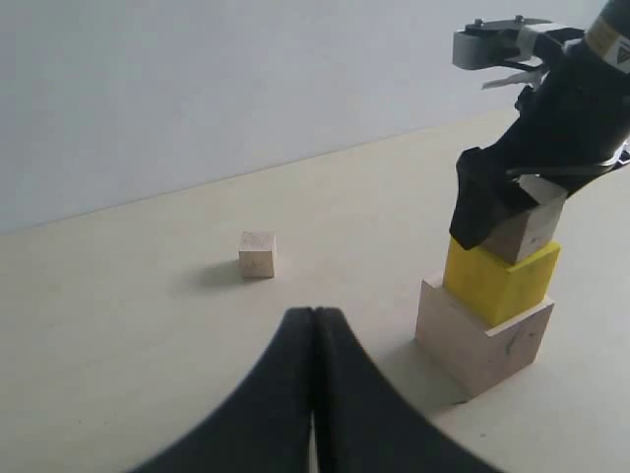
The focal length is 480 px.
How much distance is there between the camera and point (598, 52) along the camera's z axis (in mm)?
266

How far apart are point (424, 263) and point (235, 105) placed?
13.88 inches

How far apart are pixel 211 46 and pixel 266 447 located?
0.654m

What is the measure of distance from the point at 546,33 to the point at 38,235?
2.079 ft

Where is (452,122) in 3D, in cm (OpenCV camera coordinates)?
(26.2, -17.3, 91.5)

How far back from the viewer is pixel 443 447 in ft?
0.211

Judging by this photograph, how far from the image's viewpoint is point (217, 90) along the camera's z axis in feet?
2.250

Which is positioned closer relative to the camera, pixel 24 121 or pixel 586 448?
pixel 586 448

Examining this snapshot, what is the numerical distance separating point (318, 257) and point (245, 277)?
9.3 centimetres

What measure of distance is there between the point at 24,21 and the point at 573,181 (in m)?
0.576

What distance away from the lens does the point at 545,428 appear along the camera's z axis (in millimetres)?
408

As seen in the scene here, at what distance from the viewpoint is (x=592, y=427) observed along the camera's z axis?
0.406m

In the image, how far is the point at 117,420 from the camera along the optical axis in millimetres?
425

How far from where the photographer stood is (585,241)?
61.0 cm

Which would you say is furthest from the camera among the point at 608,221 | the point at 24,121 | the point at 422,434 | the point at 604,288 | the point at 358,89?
the point at 358,89

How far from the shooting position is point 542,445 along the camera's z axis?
1.296 ft

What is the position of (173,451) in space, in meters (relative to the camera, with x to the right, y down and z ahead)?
(-0.018, 0.030, 0.062)

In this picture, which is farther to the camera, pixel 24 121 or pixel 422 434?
pixel 24 121

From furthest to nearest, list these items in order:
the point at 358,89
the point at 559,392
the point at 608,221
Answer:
1. the point at 358,89
2. the point at 608,221
3. the point at 559,392

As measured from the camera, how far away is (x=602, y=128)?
28.3 cm

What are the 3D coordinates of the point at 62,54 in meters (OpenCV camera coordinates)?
(-0.296, -0.189, 0.579)

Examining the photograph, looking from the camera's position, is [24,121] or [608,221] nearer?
[24,121]

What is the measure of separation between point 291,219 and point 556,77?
0.425m
